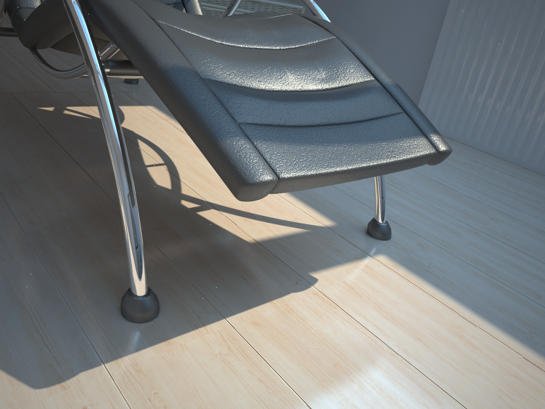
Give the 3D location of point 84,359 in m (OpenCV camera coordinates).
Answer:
(-0.32, 0.26, 0.80)

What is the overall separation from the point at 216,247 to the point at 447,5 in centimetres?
218

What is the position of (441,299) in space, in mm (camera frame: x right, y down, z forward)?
(414, 233, 1155)

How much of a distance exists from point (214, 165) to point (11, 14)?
1092 millimetres

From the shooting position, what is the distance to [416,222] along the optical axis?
154 cm

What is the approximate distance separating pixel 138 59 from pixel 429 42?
230cm

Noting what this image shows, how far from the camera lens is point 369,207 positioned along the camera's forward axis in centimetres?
158

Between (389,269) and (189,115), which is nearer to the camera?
(189,115)

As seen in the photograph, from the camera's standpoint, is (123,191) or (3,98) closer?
(123,191)

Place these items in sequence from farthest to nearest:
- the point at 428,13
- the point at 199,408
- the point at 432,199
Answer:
1. the point at 428,13
2. the point at 432,199
3. the point at 199,408

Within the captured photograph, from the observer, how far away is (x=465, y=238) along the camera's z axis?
4.88 ft

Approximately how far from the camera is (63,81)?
2.34 metres

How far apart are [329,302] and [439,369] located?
0.87 ft

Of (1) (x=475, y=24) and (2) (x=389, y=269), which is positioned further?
(1) (x=475, y=24)

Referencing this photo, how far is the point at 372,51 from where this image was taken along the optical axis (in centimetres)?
305

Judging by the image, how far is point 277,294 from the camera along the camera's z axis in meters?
1.06

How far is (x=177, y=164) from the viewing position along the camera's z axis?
1632mm

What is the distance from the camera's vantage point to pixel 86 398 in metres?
0.74

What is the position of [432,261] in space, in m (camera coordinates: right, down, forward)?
(0.45, 0.16, 1.32)

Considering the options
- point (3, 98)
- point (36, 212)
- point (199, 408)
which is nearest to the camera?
point (199, 408)

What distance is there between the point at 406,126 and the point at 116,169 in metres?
0.64

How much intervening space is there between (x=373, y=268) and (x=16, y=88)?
1.79 metres

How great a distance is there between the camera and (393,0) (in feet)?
9.42
